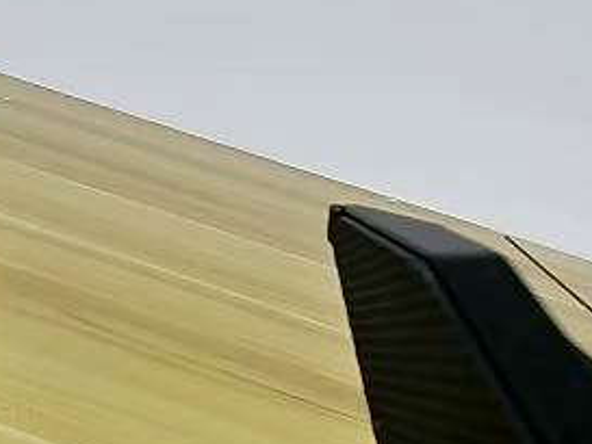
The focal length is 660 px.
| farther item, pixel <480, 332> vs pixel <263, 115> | pixel <263, 115> |
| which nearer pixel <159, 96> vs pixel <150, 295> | pixel <150, 295> |
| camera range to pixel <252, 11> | 554 millimetres |
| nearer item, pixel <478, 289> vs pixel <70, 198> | pixel <478, 289> |
